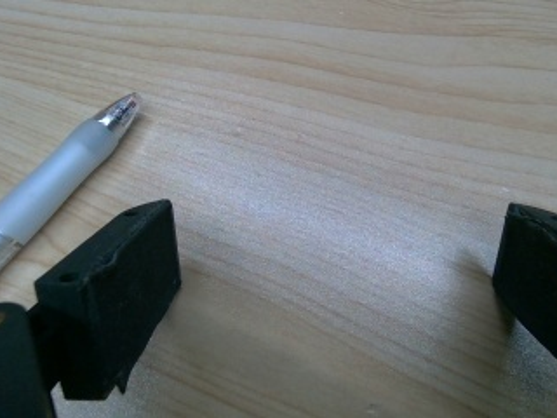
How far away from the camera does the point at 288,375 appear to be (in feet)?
0.293

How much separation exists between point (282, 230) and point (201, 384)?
0.142 ft

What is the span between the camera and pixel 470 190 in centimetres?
10.8

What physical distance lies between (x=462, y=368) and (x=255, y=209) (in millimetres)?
67

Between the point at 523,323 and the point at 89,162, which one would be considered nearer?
the point at 523,323

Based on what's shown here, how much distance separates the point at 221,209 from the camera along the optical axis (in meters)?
0.110

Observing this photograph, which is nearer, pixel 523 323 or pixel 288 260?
pixel 523 323

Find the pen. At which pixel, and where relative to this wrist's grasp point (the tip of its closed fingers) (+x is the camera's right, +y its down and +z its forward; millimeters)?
(42, 199), offset (-80, -9, -5)

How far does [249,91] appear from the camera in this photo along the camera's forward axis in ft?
0.427

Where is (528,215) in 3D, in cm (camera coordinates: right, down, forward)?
(5.2, 0.1, 7.5)

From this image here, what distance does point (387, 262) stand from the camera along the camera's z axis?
0.100 metres

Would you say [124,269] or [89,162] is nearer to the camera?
[124,269]

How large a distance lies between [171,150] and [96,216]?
2.9 cm

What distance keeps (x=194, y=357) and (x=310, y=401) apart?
1.16 inches

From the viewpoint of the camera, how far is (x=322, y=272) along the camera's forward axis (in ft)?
0.328

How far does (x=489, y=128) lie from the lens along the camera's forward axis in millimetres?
118

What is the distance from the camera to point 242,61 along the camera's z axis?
5.39 inches

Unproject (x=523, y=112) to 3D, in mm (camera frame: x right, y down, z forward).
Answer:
(82, -32, 120)
